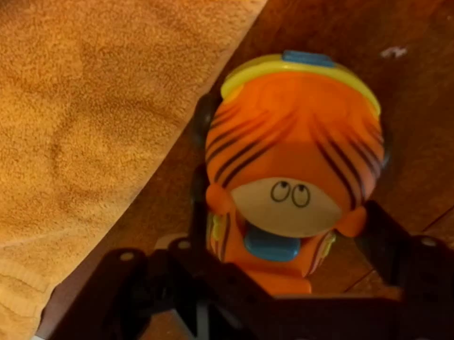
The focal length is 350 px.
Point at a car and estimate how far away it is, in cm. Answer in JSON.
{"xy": [294, 136], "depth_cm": 14.2}
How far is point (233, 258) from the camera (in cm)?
15.8
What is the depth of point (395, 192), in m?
0.202
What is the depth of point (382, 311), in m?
0.091
